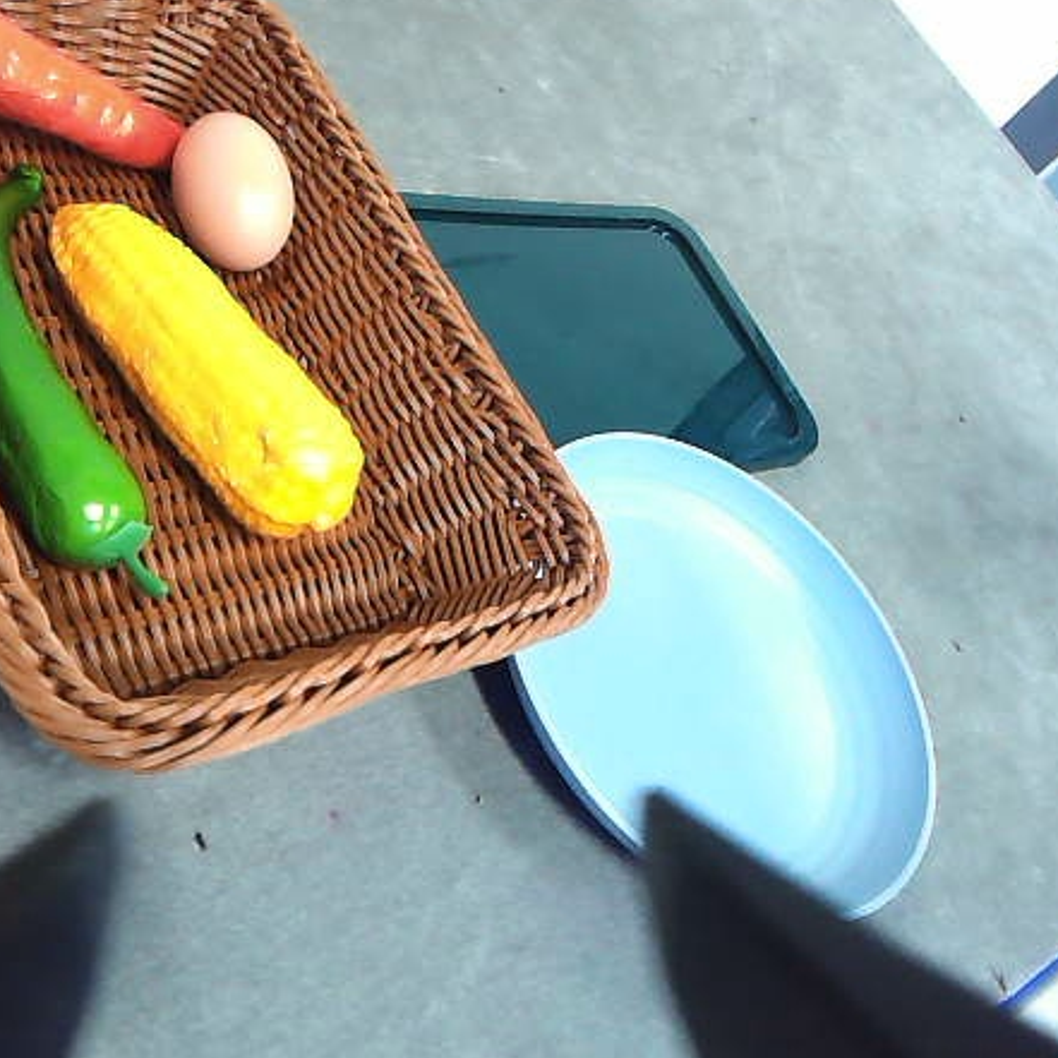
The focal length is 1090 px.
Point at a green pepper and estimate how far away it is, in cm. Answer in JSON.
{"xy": [34, 413], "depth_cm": 30.4}
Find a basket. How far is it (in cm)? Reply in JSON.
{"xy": [521, 612], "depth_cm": 32.1}
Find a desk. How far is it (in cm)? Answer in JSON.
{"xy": [320, 946], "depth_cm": 30.8}
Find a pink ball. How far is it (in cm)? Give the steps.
Location: (233, 185)
Edges: (223, 114), (243, 269)
Size in the image = √((243 − 223)² + (269 − 114)²) = 156 px
Physical size ≈ 5.7 cm
Depth = focal length × physical size / size in the image = 1090 × 5.7 / 156 = 39.8 cm
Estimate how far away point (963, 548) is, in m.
0.575
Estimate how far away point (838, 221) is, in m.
0.713
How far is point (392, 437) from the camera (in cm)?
38.5
